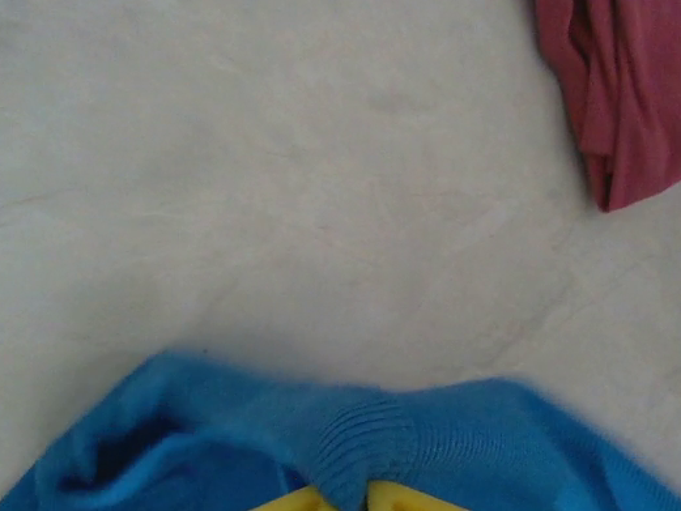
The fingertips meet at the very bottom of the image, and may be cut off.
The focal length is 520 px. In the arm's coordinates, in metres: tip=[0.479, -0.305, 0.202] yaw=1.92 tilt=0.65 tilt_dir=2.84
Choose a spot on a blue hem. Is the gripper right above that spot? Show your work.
Blue hem: at (360, 443)
Where the gripper would land: (210, 408)
Offset right in the image ≈ 0.000 m
Offset up in the image ≈ 0.012 m, ignoring height (the point only appears below the landing spot because of the viewpoint)
Image right, in the arm's axes = (cos(yaw), sin(yaw)) = (cos(1.92), sin(1.92)) = (-0.342, 0.940)
Image up, in the arm's axes = (-sin(yaw), cos(yaw)) = (-0.940, -0.342)
Move = offset right * image right + offset up * image up = 0.000 * (-0.342, 0.940) + 0.012 * (-0.940, -0.342) = (-0.011, -0.004) m
Target = tip + move = (0.479, -0.305) + (-0.011, -0.004) = (0.468, -0.309) m
Length of the move = sqrt((-0.011)^2 + (-0.004)^2) = 0.012 m
Lined up (within 0.02 m)? 0.012 < 0.02, so yes
